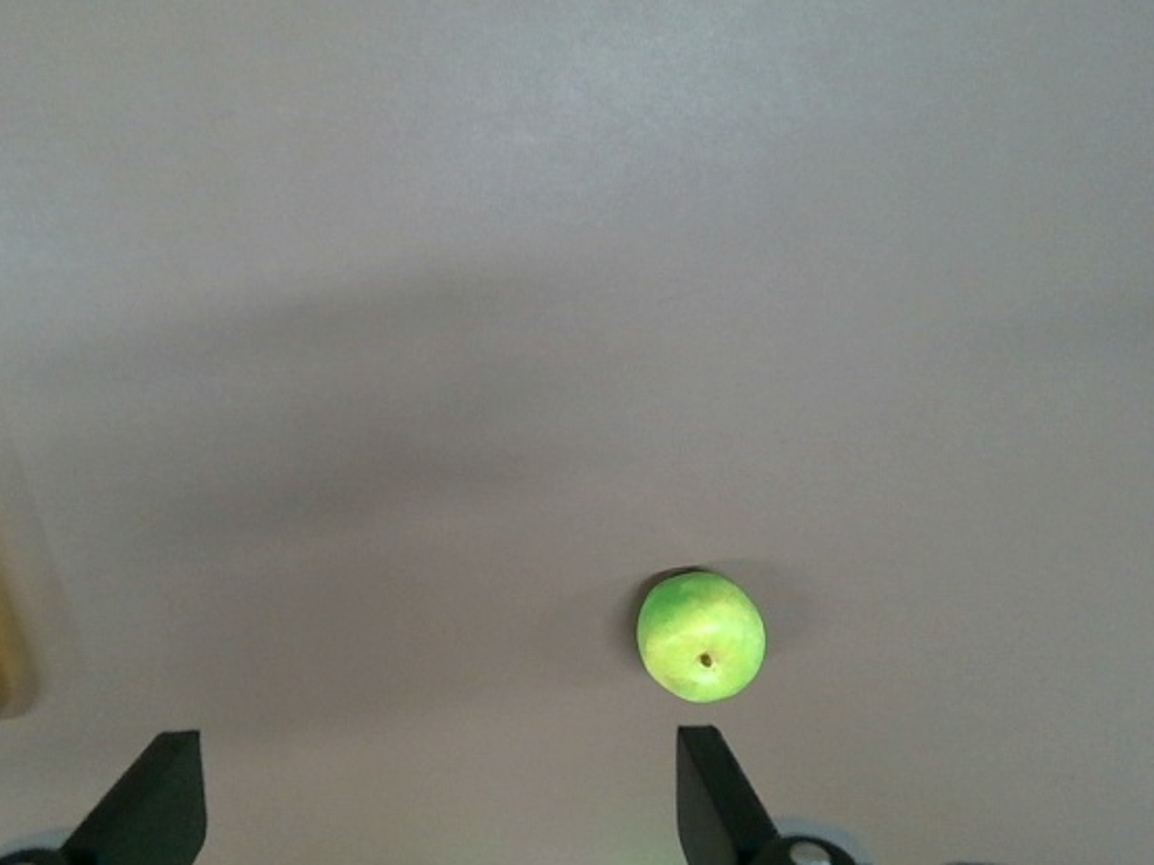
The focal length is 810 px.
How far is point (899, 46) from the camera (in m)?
0.455
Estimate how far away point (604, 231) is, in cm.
49.0
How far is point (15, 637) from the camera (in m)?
0.587
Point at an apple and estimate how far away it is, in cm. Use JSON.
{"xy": [699, 624], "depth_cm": 50.6}
